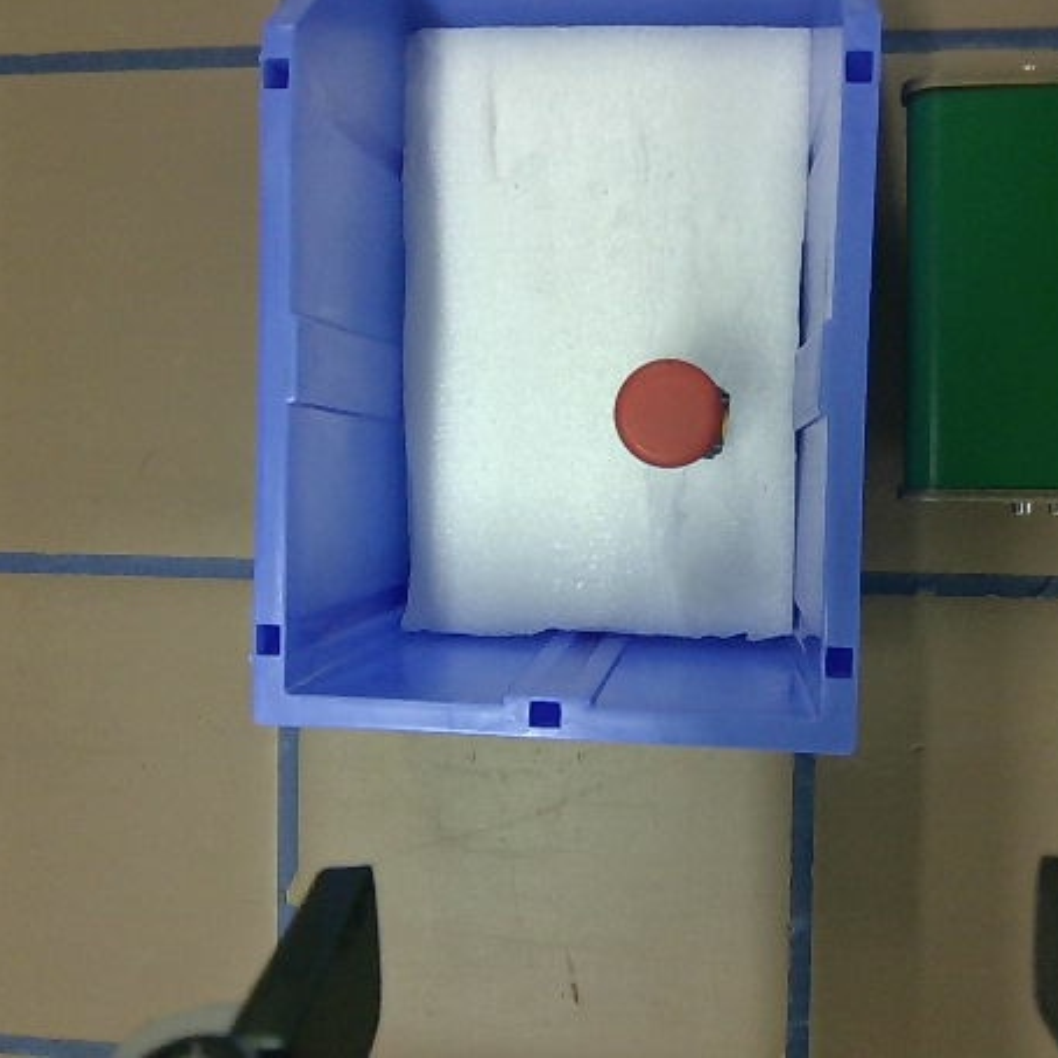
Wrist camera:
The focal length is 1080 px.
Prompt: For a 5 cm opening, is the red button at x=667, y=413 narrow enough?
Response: yes

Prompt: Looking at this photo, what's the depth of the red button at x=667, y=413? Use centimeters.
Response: about 37.6 cm

